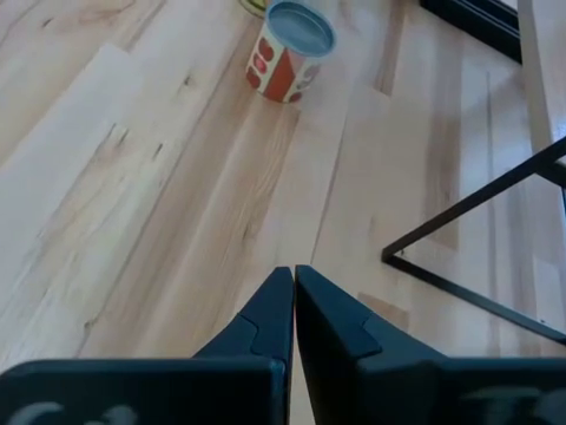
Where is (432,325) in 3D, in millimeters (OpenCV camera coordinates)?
(117, 89, 308)

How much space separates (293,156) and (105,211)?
0.158 metres

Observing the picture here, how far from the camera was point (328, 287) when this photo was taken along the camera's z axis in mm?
89

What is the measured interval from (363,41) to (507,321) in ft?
1.055

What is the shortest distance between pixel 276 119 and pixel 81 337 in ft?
0.749

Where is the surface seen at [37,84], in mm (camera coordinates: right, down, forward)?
(-179, -93, 266)

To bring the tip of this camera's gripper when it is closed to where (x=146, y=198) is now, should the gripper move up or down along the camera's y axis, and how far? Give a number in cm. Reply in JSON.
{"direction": "up", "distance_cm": 3.0}

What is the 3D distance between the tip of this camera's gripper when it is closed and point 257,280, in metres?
0.161

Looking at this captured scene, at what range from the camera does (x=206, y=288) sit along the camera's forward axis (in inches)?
9.86

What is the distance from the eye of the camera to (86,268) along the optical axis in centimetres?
22.7

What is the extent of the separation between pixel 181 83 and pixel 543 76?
25.4cm

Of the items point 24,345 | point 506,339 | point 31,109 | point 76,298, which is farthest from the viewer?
point 506,339

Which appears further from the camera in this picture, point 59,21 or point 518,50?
point 518,50

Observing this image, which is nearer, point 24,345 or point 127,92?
point 24,345

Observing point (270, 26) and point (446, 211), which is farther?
point (270, 26)

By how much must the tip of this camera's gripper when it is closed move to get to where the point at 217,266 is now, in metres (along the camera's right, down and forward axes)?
(-0.048, 0.017, 0.150)

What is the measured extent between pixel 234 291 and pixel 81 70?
20.6 cm

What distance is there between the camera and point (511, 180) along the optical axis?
0.706 feet

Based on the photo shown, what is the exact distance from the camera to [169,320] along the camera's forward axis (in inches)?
9.16

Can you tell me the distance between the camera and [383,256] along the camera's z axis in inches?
12.42

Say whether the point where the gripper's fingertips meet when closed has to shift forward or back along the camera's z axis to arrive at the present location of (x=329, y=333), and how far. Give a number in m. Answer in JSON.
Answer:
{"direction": "back", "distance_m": 0.039}

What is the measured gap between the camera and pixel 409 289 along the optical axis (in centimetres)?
31.4

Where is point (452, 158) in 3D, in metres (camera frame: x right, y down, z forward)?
(0.175, -0.056, 0.409)

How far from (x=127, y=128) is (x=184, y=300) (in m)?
0.136

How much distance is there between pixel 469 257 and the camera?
1.165 ft

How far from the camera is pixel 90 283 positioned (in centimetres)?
22.4

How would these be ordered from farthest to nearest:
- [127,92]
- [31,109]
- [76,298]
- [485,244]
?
1. [485,244]
2. [127,92]
3. [31,109]
4. [76,298]
